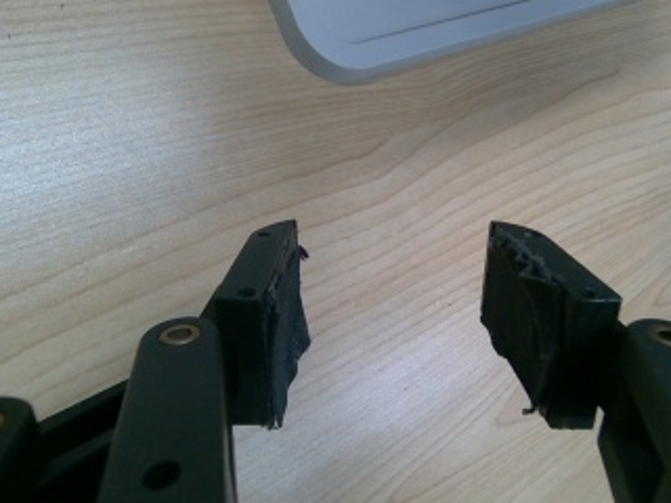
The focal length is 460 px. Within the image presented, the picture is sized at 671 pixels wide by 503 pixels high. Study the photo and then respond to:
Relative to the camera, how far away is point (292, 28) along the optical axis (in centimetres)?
15.2

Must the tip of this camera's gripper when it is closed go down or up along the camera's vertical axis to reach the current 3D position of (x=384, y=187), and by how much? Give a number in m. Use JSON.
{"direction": "up", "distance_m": 0.026}

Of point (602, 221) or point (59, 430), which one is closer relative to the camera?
point (59, 430)

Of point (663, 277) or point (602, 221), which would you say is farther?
point (663, 277)

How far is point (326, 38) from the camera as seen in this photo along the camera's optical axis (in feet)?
0.504

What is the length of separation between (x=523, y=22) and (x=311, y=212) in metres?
0.130

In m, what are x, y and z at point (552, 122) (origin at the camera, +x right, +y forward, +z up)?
(0.104, 0.214, 0.062)

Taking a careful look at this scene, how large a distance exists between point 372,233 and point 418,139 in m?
0.044

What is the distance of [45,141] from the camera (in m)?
0.127

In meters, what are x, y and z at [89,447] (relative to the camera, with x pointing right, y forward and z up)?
(-0.034, 0.064, -0.027)

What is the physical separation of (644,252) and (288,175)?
207 mm

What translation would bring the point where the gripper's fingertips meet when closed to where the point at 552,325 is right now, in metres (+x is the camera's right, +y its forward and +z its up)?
(0.025, -0.034, -0.011)

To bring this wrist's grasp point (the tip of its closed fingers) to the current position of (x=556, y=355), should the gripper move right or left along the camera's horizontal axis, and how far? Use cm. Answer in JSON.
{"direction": "right", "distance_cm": 2.5}

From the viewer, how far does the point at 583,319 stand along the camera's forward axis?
7.3 centimetres

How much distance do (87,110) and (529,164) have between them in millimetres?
177

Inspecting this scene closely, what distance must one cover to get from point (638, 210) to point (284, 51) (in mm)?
207

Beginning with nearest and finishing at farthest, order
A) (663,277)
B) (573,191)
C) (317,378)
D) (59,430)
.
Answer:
(59,430), (317,378), (573,191), (663,277)

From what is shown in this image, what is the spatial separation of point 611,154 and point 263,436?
21.8cm

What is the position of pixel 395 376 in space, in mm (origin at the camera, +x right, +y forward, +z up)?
(23, 174, -48)

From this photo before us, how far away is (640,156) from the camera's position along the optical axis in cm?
24.3

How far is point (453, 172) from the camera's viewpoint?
0.188 metres

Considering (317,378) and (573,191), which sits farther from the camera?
(573,191)

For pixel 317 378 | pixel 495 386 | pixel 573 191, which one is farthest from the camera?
pixel 573 191

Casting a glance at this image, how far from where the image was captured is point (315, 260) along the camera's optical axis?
161 millimetres

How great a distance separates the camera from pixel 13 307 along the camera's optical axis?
0.405 ft

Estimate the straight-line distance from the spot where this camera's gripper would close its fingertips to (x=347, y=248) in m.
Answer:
0.056

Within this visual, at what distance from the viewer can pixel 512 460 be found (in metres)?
0.198
